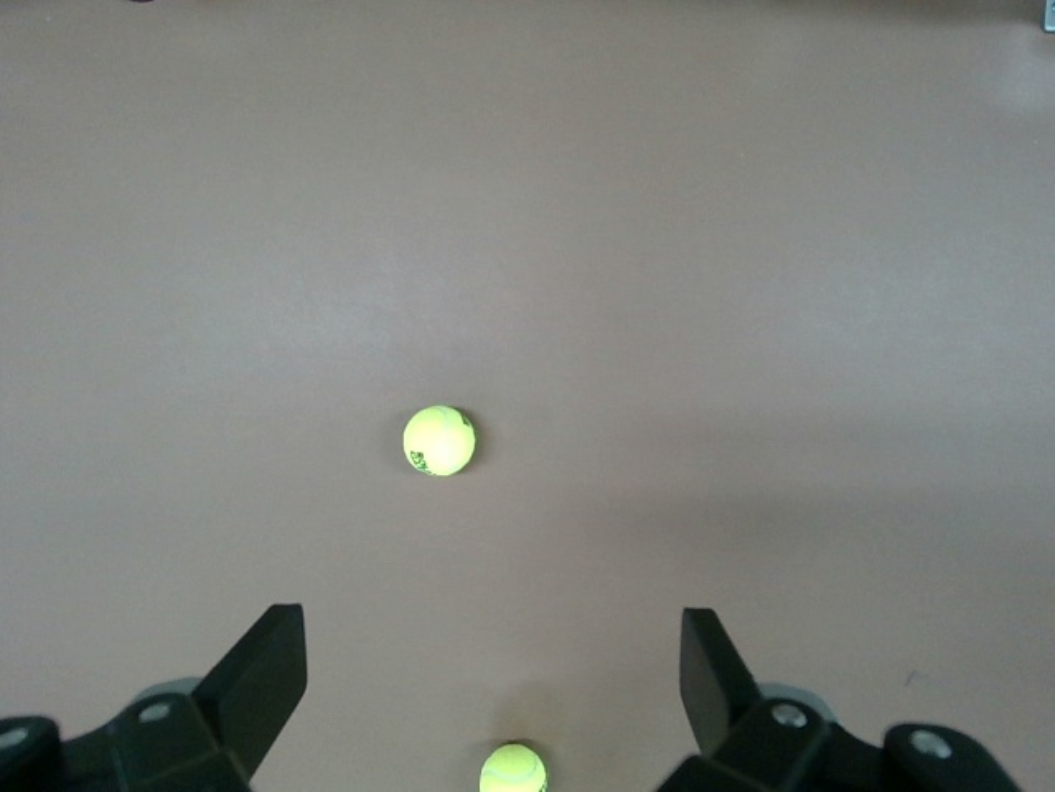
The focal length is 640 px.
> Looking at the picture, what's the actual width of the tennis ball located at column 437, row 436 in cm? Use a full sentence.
The real-world width of the tennis ball located at column 437, row 436 is close to 6.4 centimeters.
